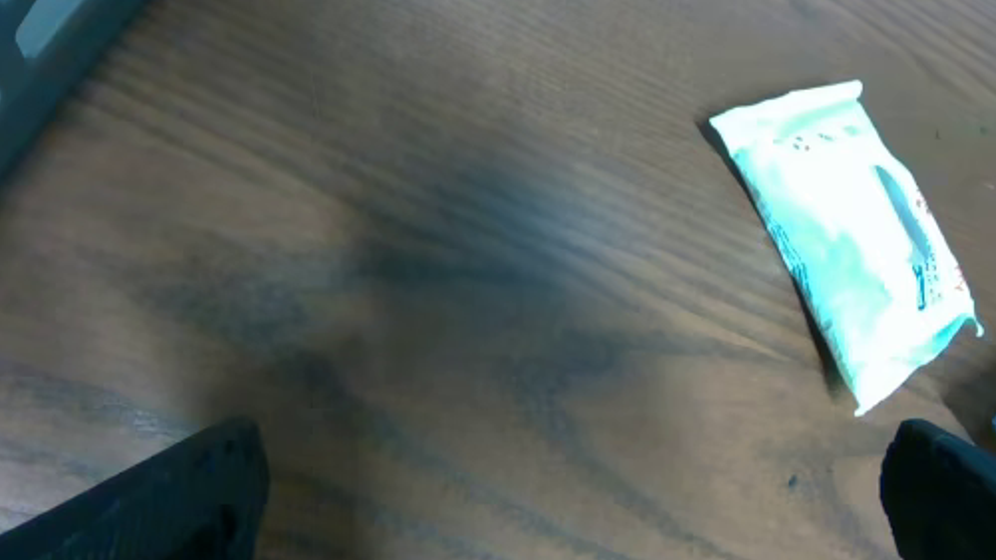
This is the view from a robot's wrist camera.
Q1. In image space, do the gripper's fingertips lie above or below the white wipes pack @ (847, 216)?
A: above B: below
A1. B

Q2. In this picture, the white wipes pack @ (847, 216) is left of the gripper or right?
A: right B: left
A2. A

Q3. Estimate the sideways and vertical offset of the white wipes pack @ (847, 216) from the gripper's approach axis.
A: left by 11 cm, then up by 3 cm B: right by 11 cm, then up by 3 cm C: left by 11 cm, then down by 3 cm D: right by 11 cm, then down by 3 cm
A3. D

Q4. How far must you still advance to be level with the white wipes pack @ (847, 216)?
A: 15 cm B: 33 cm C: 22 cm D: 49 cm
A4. A

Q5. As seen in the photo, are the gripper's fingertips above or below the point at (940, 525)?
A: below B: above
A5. B

